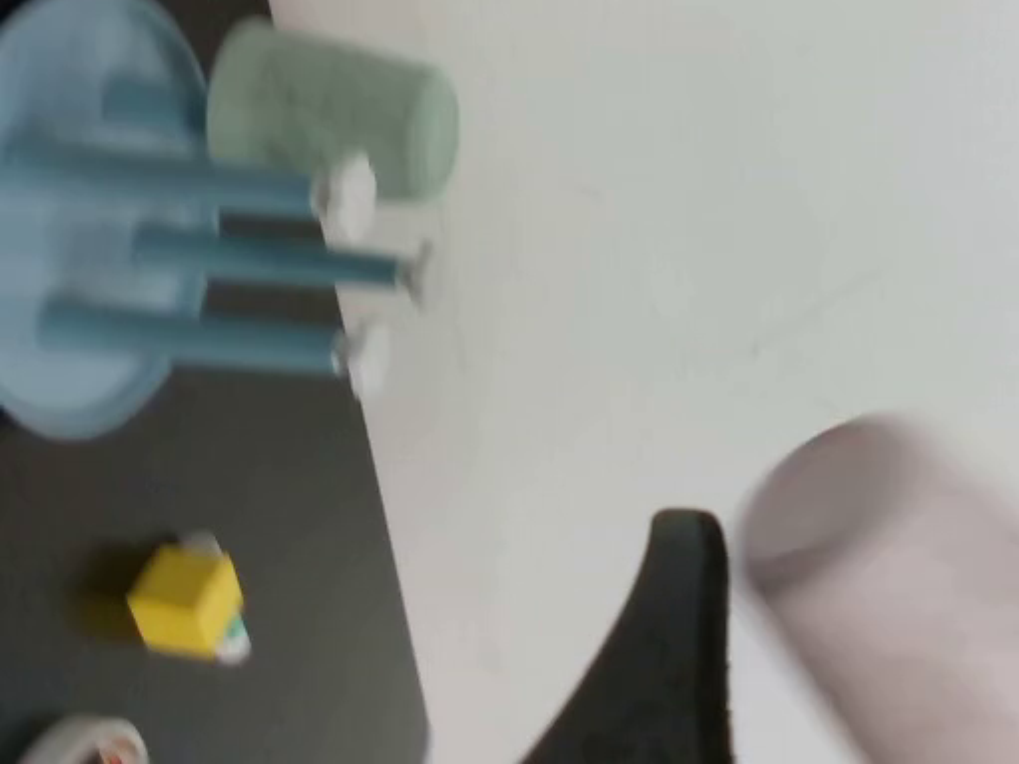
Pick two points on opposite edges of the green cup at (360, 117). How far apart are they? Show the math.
Real size ≈ 11.0 cm
Opposite edges: (212, 83), (457, 139)
Size in pixels = √((457 - 212)² + (139 - 83)²) = 251 px
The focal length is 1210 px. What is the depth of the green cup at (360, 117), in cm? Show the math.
Distance from the camera = focal length · real size / size in pixels = 1210 · 11.0 / 251 = 53.0 cm
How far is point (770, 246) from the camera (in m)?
0.727
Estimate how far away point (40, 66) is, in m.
0.519
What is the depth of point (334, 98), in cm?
52.7
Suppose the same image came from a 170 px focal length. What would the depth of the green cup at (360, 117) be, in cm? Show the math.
Distance from the camera = focal length · real size / size in pixels = 170 · 11.0 / 251 = 7.5 cm
